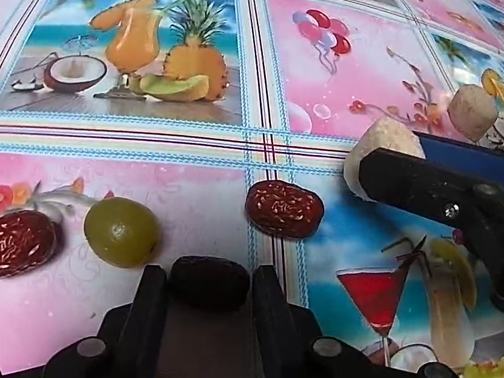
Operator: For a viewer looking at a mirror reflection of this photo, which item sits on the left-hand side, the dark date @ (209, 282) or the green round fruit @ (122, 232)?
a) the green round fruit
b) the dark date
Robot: b
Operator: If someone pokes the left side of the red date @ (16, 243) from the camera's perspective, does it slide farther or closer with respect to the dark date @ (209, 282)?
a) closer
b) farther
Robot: a
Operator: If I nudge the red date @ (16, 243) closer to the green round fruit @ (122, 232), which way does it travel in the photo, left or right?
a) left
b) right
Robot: b
